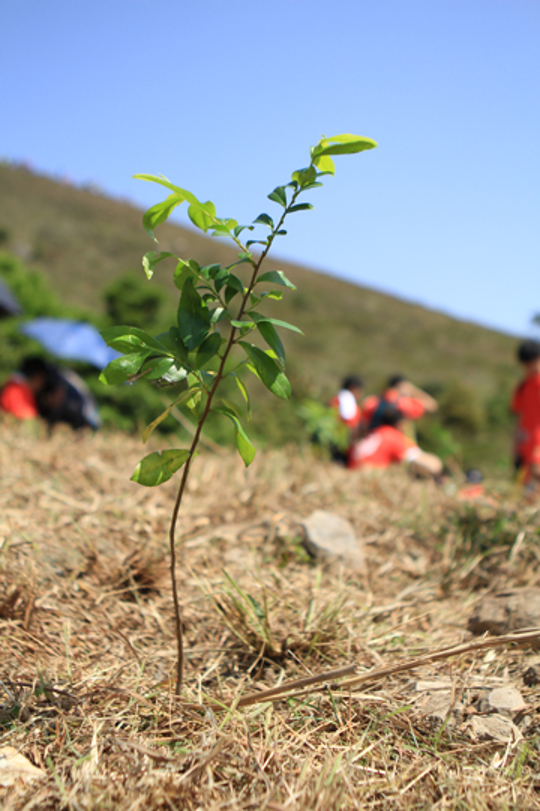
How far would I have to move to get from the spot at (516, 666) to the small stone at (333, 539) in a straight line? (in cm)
30.0
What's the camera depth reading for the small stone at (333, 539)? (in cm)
97.6
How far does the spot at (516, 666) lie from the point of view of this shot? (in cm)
76.8
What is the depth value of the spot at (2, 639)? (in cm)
75.2
